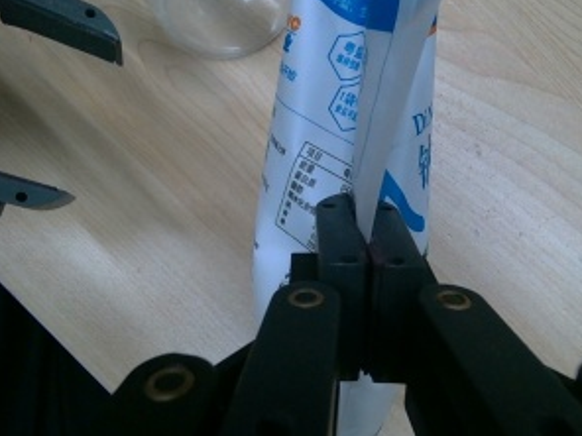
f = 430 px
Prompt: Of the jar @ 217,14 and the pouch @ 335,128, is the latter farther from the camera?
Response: No

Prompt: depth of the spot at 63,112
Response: 9.1 in

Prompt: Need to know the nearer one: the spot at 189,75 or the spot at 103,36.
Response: The spot at 103,36

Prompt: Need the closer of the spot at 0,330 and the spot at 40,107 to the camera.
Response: The spot at 40,107

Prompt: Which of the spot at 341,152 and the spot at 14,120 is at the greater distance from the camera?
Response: The spot at 14,120

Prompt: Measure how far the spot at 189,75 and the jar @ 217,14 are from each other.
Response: 1.5 in

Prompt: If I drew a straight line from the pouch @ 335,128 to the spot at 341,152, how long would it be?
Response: 0.3 in

